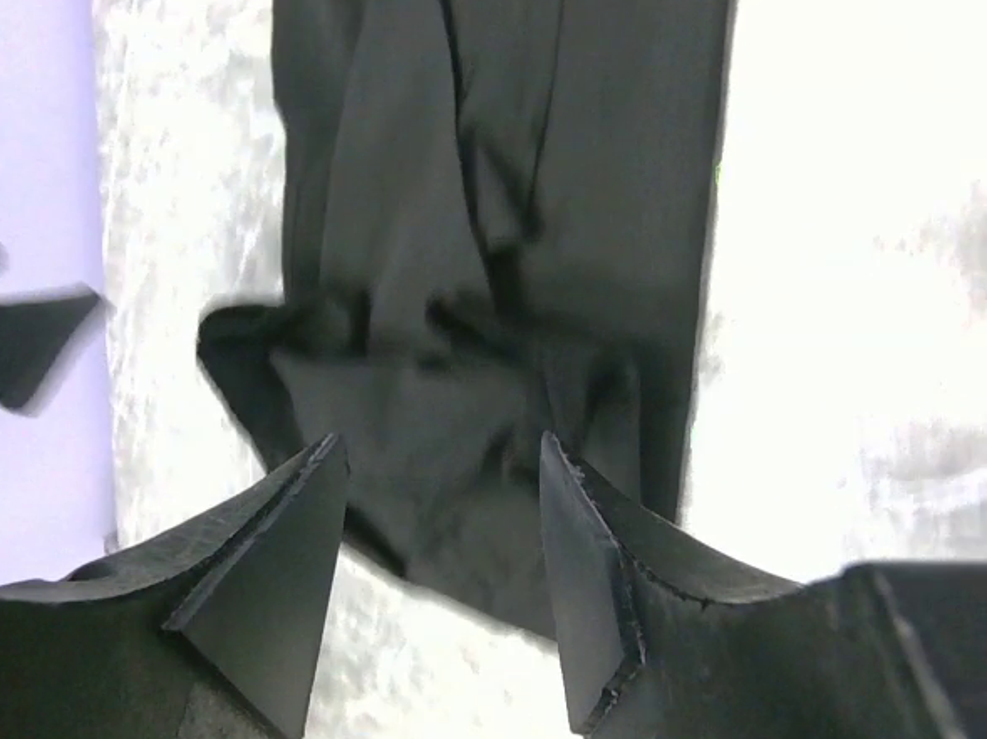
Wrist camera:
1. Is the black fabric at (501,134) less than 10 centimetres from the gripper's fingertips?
no
